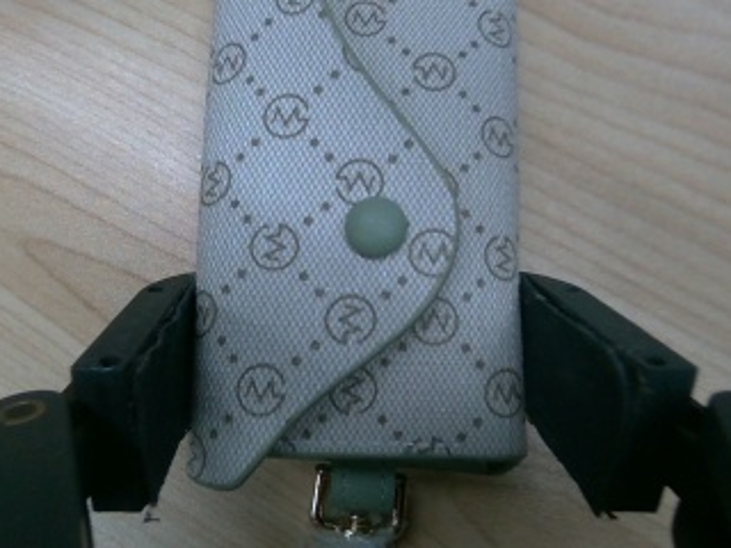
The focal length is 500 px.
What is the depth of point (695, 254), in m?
0.11
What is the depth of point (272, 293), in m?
0.08
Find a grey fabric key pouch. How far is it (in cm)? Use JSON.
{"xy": [359, 318], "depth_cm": 7.6}
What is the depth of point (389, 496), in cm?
8.2
